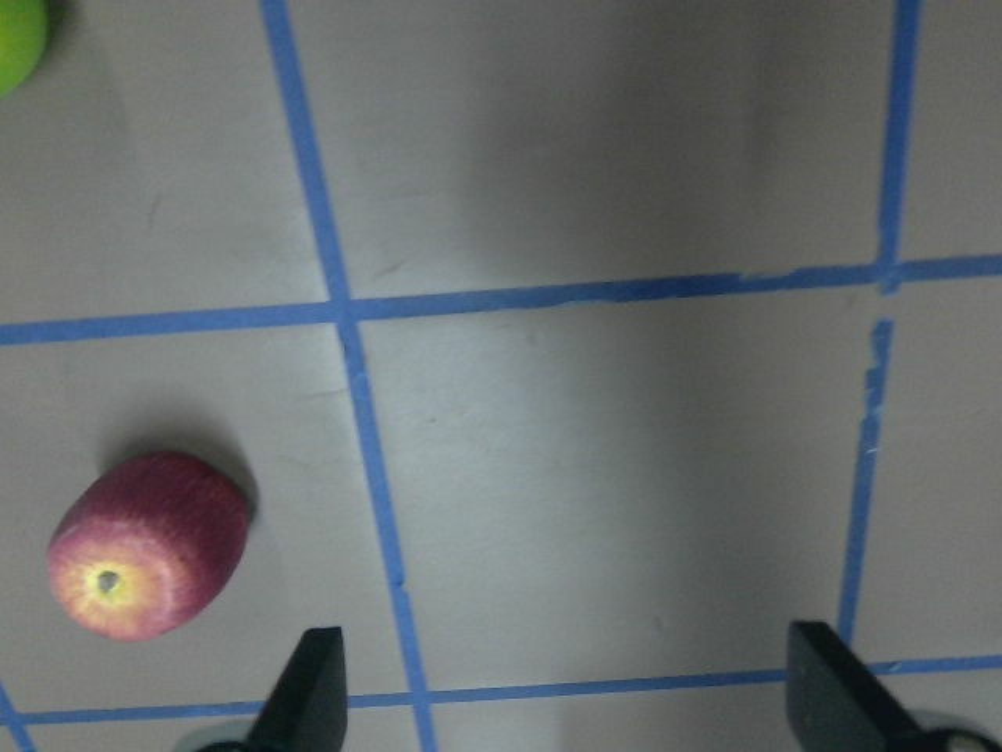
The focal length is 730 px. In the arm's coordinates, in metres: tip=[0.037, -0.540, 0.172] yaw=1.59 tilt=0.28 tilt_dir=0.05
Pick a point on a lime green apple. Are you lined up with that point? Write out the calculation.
Lime green apple: pixel (19, 32)
Spot straight below the gripper: (529, 352)
Gap right in the image ~ -0.175 m
Gap up in the image ~ 0.134 m
Image right, in the arm's axes = (cos(yaw), sin(yaw)) = (cos(1.59), sin(1.59)) = (-0.019, 1.000)
Image up, in the arm's axes = (-sin(yaw), cos(yaw)) = (-1.000, -0.019)
Move = gap right * image right + gap up * image up = -0.175 * (-0.019, 1.000) + 0.134 * (-1.000, -0.019) = (-0.131, -0.178) m
Target = tip + move = (0.037, -0.540) + (-0.131, -0.178) = (-0.094, -0.718) m
Distance to move = sqrt((-0.131)**2 + (-0.178)**2) = 0.221 m
Lined up (within 0.02 m)? 0.221 >= 0.02, so no
